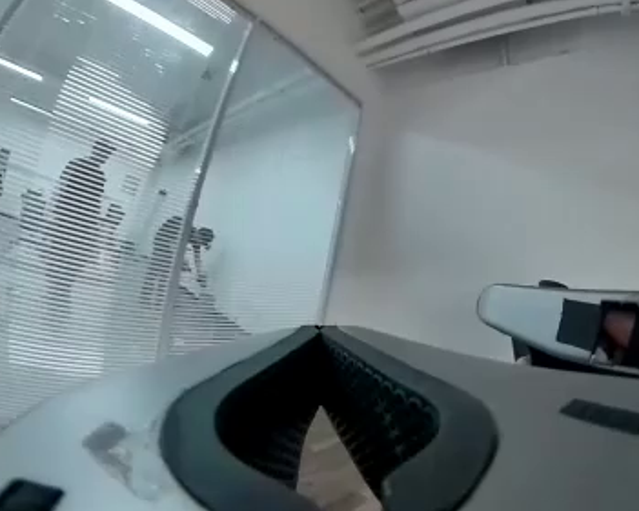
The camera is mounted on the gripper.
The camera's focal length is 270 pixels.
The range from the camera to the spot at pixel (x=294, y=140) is 158.9 centimeters.
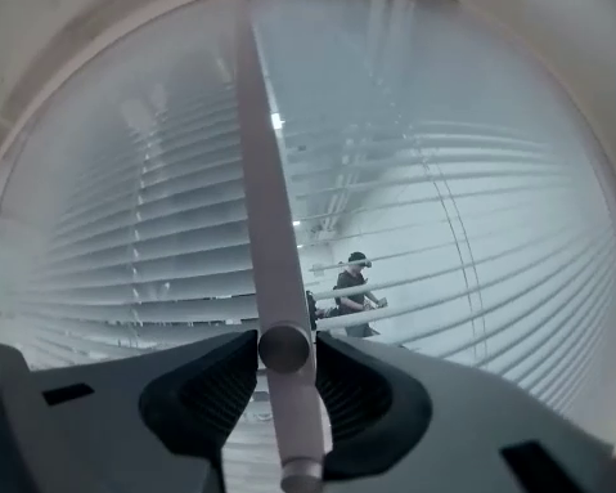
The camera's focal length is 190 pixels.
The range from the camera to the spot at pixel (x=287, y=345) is 11.6 centimeters.
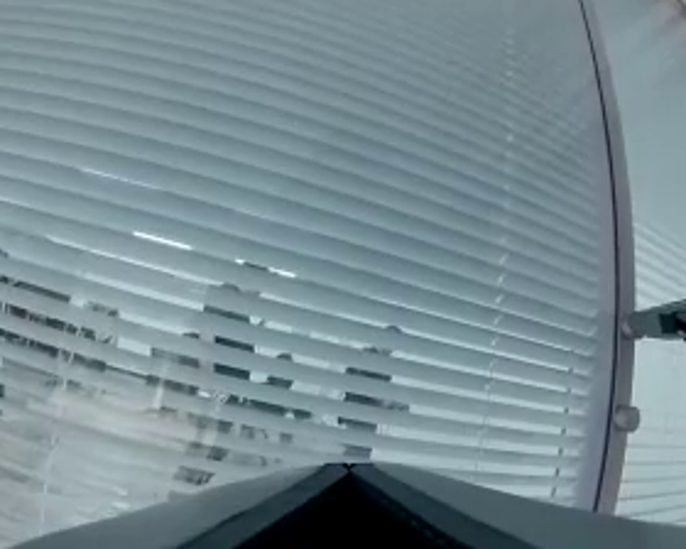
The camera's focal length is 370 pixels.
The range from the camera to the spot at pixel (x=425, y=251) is 32.0 centimeters.
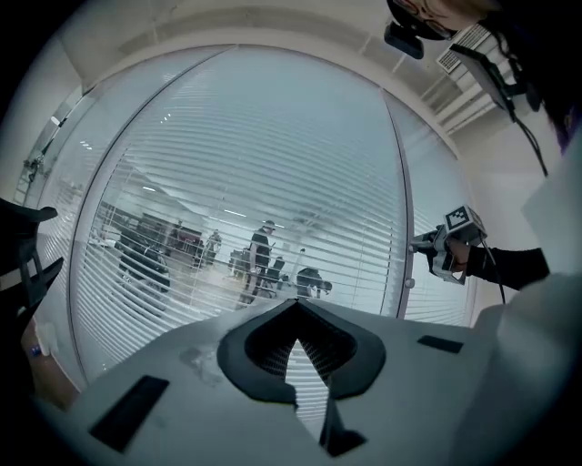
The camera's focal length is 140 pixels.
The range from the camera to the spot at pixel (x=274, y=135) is 32.2 centimeters.
